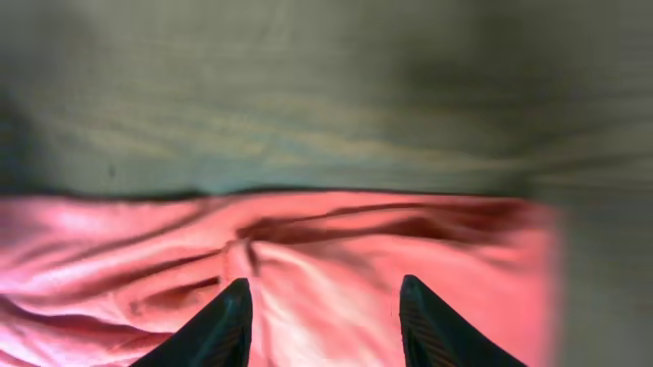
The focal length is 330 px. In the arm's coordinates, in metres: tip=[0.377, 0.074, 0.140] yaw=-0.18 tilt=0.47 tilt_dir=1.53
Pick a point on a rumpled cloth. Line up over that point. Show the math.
Rumpled cloth: pixel (307, 245)
Spot straight below the gripper: (337, 238)
Error right in the image ≈ -0.022 m
Error up in the image ≈ -0.005 m
Image right, in the arm's axes = (cos(yaw), sin(yaw)) = (cos(-0.18), sin(-0.18)) = (0.984, -0.179)
Image up, in the arm's axes = (-sin(yaw), cos(yaw)) = (0.179, 0.984)
Move = error right × image right + error up × image up = -0.022 × (0.984, -0.179) + (-0.005) × (0.179, 0.984) = (-0.023, -0.001) m
Goal = tip + move = (0.377, 0.074) + (-0.023, -0.001) = (0.354, 0.073) m
Distance to move = √((-0.023)² + (-0.001)²) = 0.023 m
Lined up before moving (within 0.02 m)? 0.023 ≥ 0.02, so no
